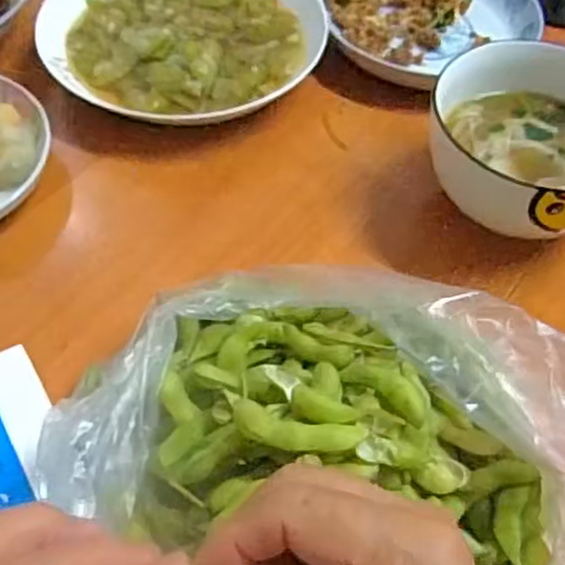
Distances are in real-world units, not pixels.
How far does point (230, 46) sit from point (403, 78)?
5.25 inches

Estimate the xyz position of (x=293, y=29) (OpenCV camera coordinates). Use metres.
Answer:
(0.010, -0.195, 0.568)

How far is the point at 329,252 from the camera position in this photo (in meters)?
0.46

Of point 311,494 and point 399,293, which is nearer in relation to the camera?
point 311,494

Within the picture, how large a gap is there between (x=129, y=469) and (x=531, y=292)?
0.27 m

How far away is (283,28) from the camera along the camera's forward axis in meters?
0.57

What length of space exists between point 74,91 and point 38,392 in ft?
0.75

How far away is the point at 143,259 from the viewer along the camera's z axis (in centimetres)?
45.8

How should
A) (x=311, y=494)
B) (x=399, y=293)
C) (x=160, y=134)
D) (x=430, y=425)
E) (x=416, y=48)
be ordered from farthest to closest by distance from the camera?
(x=416, y=48), (x=160, y=134), (x=399, y=293), (x=430, y=425), (x=311, y=494)

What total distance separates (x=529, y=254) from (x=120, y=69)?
31.9 centimetres

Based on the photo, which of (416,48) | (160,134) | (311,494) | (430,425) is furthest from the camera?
(416,48)

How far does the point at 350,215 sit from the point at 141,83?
0.584 feet

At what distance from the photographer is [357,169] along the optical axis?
50.1 cm

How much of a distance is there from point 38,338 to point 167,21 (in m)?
0.29

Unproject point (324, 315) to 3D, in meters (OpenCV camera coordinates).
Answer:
(0.024, 0.019, 0.393)

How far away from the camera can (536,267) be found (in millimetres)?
454

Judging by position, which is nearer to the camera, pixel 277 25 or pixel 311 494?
pixel 311 494

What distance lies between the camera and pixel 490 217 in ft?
1.45

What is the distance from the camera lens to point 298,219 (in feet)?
1.57

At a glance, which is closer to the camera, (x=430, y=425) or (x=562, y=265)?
(x=430, y=425)

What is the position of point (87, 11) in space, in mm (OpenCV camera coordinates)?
(-149, -207, 584)

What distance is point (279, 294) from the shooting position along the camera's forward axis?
1.252 ft

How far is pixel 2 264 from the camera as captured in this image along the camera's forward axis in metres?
0.46
